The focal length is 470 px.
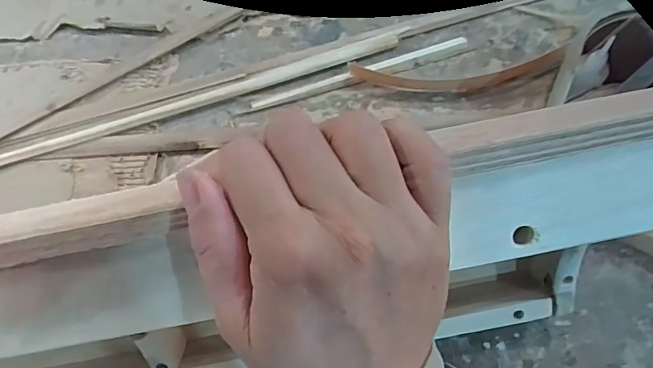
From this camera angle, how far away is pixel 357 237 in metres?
0.149

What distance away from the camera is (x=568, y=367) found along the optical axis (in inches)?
17.14

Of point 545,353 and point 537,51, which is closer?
point 545,353

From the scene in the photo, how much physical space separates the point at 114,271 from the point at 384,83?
458mm

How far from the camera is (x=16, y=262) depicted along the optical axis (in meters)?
0.175

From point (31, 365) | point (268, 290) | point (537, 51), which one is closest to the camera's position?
point (268, 290)

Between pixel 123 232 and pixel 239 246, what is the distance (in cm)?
4.8

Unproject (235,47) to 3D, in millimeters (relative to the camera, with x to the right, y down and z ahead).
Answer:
(-121, -182, 631)

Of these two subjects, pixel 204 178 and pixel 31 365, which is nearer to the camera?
pixel 204 178

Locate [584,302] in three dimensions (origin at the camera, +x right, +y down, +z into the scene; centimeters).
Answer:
(24.9, 11.4, 45.8)

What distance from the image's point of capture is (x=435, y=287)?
0.169m

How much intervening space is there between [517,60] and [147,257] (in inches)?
20.84

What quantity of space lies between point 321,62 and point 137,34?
0.869 ft

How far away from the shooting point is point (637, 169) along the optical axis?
18.1 cm

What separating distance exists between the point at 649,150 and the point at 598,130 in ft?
0.074

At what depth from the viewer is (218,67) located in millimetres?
619

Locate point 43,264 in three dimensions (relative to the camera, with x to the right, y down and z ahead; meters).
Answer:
(-0.107, 0.030, 0.180)

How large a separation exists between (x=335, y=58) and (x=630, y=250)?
0.388 m

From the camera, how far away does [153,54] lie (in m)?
0.629

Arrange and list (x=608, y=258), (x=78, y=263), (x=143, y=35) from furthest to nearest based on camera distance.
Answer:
(x=143, y=35) → (x=608, y=258) → (x=78, y=263)

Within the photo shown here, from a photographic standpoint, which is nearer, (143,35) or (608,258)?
(608,258)

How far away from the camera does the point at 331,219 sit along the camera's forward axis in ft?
0.495

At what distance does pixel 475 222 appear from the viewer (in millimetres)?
188
